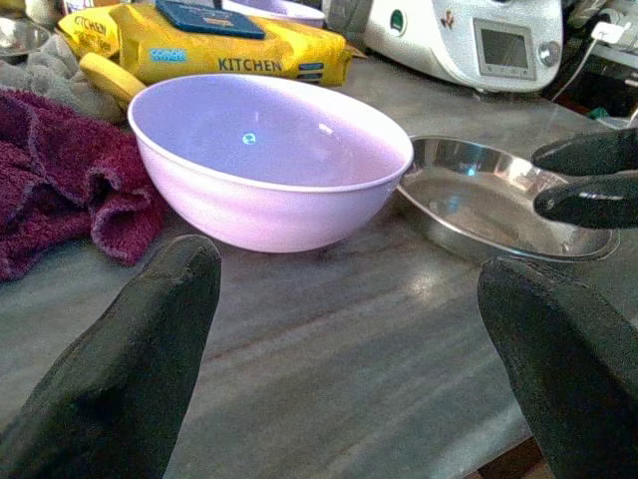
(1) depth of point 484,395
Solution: 6.9 inches
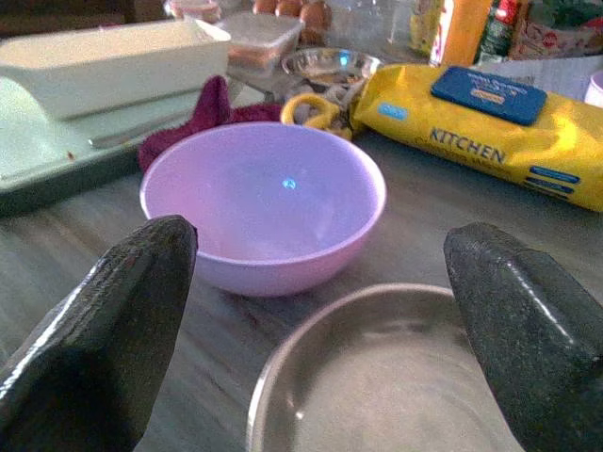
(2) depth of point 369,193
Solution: 9.3 inches
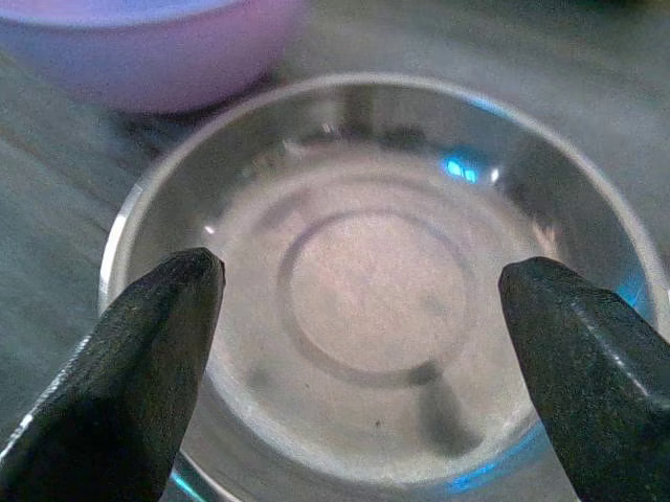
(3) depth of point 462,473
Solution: 4.8 inches
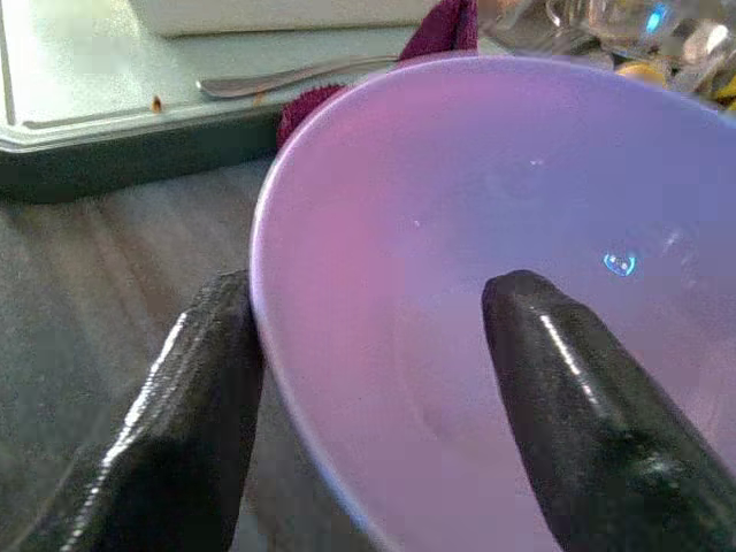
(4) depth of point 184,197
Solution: 7.8 inches
